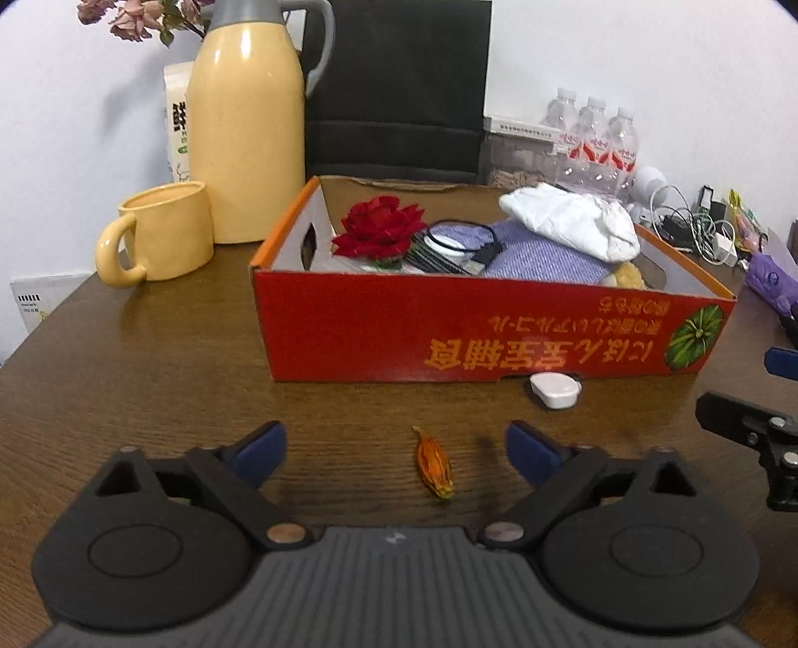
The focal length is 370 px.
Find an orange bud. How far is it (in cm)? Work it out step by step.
Pixel: (432, 460)
Opposite edges: (416, 467), (447, 457)
Size in pixels = sqrt((447 - 416)^2 + (467 - 457)^2) = 33 px
True size: about 1.5 cm
Depth = focal length * true size / size in pixels = 370 * 1.5 / 33 = 16.8 cm
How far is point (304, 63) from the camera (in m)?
0.397
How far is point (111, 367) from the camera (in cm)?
20.3
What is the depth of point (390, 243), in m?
0.221
